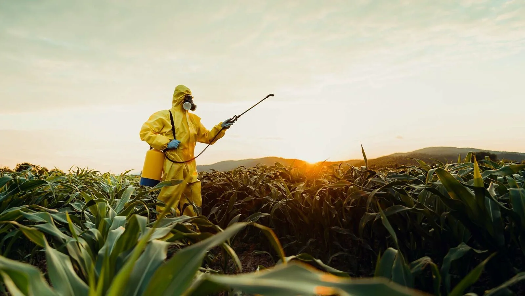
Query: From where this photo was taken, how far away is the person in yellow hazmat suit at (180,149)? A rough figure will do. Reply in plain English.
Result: Looks like 4.4 metres.
